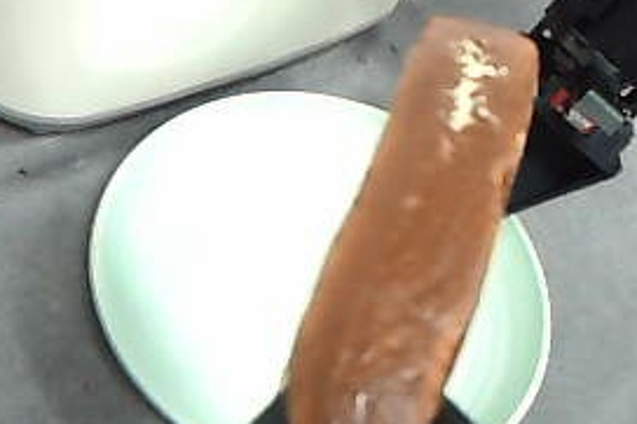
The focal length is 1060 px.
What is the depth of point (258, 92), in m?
0.538
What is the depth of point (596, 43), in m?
0.448
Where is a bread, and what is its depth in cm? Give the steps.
Pixel: (385, 319)
Endpoints: (289, 363), (440, 394)
Size in the image = √((440 - 289)² + (394 - 363)²) = 154 px
Real size ≈ 1.6 cm
Depth = focal length × real size / size in the image = 1060 × 1.6 / 154 = 11.0 cm
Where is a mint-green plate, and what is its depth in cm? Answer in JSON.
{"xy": [218, 219], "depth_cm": 47.8}
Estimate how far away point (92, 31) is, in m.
0.429
